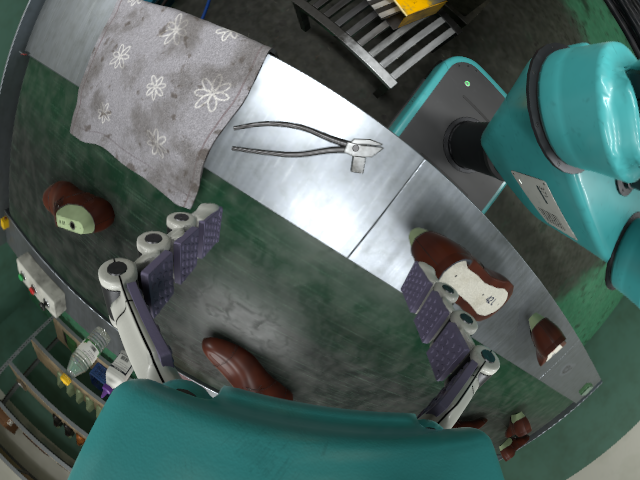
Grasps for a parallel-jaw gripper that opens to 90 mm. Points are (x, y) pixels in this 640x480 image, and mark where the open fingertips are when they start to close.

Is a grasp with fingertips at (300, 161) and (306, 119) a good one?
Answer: Yes

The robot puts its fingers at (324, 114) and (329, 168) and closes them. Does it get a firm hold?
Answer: Yes

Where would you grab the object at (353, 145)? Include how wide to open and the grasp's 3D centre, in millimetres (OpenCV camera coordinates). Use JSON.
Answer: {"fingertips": [[300, 164], [308, 117]], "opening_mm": 70, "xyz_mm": [-22, -140, 348]}

